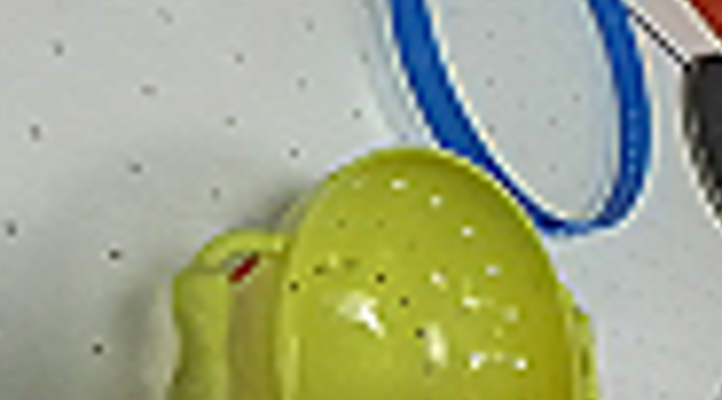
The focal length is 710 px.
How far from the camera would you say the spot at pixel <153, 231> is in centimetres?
20.7 cm
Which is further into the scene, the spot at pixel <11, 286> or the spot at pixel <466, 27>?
the spot at pixel <466, 27>
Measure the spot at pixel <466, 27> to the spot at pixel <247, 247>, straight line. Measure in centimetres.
22.1 cm
